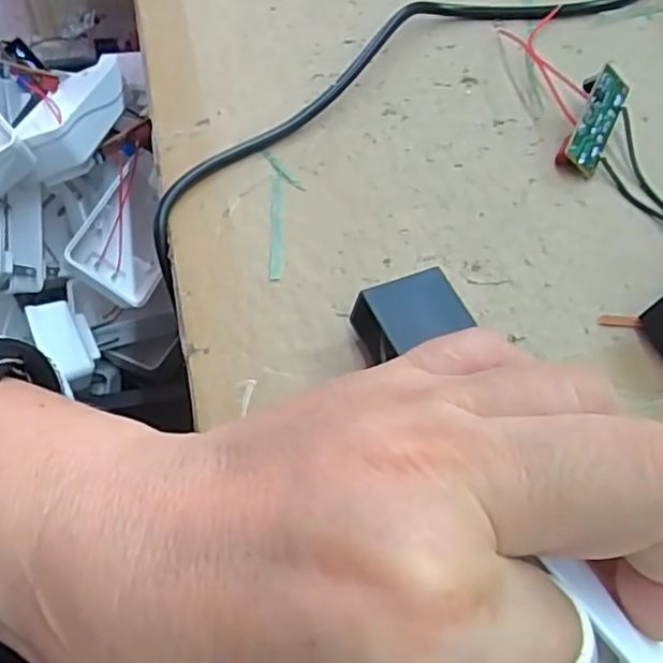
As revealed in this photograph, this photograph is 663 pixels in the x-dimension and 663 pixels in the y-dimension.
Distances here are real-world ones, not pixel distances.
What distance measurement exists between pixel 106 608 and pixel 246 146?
181mm

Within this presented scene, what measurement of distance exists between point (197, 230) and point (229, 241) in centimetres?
1.2

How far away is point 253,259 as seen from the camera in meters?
0.228

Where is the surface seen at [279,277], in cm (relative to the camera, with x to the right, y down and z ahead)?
(-1.8, -1.8, 22.4)

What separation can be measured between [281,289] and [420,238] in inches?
2.10

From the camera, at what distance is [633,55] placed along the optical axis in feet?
0.960

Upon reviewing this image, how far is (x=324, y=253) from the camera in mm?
229

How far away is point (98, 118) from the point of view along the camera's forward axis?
1.320 ft

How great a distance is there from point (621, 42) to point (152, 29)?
0.207m

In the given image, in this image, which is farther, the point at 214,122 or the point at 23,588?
the point at 214,122

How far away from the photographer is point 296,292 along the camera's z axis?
0.730 ft

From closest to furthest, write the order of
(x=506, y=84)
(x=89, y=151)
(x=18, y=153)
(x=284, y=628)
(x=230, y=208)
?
(x=284, y=628) < (x=230, y=208) < (x=506, y=84) < (x=18, y=153) < (x=89, y=151)

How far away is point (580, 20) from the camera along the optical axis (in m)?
0.300

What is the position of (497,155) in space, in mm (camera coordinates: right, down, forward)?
(64, -69, 258)

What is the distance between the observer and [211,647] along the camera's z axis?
105mm

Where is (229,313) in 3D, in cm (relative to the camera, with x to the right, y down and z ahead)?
(-3.4, -0.6, 21.7)

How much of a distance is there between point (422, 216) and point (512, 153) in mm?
50

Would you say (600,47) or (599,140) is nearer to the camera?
(599,140)

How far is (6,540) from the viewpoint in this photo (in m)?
0.131

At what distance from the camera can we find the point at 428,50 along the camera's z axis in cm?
28.6

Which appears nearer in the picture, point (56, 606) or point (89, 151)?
point (56, 606)

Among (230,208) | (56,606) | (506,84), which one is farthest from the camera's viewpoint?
(506,84)

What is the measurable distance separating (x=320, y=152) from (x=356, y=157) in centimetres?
1.4
